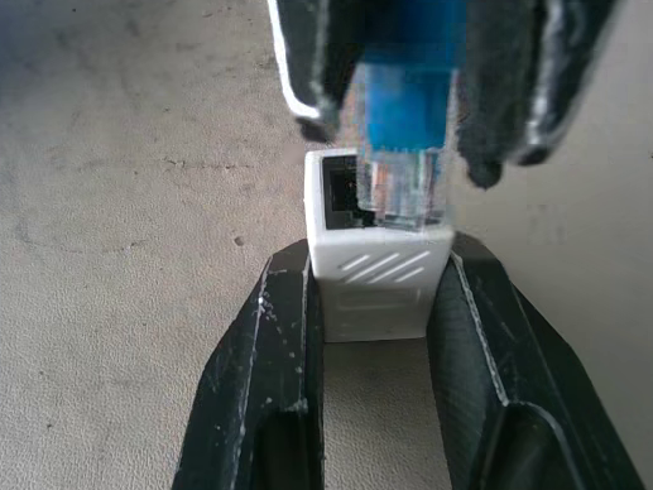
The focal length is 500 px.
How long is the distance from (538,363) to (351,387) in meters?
0.040

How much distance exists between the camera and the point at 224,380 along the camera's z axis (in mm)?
62

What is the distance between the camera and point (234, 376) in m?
0.063

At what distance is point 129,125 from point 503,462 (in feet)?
0.352

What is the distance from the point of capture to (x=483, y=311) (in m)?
0.067

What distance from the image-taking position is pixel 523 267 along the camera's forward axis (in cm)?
10.3

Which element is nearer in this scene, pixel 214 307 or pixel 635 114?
pixel 214 307

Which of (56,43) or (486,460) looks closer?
(486,460)

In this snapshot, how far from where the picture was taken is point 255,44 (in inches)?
5.31

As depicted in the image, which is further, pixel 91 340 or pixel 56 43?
pixel 56 43

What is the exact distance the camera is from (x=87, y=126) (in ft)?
0.398

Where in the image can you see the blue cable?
(408, 75)

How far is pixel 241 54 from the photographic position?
133 millimetres

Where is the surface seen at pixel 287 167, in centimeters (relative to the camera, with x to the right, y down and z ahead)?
(-0.9, -1.8, 11.7)

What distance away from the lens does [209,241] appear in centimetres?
10.7

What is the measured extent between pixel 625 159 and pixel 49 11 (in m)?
0.162

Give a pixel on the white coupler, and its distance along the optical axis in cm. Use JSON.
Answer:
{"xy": [373, 262], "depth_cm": 7.4}

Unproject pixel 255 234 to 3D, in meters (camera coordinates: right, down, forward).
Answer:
(-0.015, -0.002, 0.108)

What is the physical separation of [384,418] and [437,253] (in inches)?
1.38
